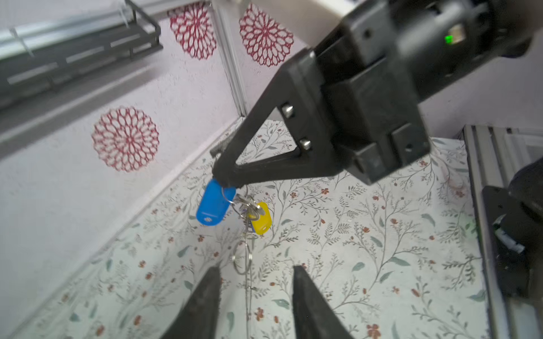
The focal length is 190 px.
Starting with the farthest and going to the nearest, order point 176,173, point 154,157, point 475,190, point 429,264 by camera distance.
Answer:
point 176,173
point 154,157
point 475,190
point 429,264

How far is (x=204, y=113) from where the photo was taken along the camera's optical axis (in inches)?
28.83

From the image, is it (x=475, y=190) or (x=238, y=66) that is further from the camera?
(x=238, y=66)

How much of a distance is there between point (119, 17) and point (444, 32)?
60.2 centimetres

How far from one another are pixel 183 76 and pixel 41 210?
0.49 metres

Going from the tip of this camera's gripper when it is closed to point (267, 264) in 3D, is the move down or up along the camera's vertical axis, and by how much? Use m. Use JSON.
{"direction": "down", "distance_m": 0.126}

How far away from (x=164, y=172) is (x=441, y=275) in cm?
70.8

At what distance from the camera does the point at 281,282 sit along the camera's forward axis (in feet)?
1.12

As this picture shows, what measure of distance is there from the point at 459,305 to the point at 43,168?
787 mm

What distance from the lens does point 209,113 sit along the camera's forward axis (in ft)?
2.46

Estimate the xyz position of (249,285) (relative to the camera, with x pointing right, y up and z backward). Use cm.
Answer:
(-1.1, -20.2, -34.9)

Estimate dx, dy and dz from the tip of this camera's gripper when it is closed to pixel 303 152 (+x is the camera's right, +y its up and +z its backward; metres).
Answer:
(0.031, 0.060, -0.023)

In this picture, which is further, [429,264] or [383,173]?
[429,264]

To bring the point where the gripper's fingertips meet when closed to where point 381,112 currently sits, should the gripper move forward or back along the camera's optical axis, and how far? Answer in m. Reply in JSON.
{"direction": "back", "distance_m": 0.018}

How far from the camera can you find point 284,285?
0.34 m

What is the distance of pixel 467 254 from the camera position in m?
0.31

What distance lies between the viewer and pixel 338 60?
84 mm

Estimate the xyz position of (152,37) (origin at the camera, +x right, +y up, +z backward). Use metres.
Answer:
(-0.234, 0.278, -0.432)

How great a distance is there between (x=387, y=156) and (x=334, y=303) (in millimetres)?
311

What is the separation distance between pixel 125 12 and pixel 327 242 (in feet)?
2.17

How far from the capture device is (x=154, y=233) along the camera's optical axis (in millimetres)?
493

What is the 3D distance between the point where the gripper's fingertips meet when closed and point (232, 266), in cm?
32.3

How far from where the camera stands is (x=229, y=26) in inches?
26.83

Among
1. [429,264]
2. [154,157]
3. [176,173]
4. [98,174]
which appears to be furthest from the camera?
[176,173]

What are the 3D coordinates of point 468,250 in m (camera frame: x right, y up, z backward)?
(0.351, -0.127, -0.312)

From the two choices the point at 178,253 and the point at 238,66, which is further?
the point at 238,66

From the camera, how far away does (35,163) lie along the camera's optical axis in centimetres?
40.1
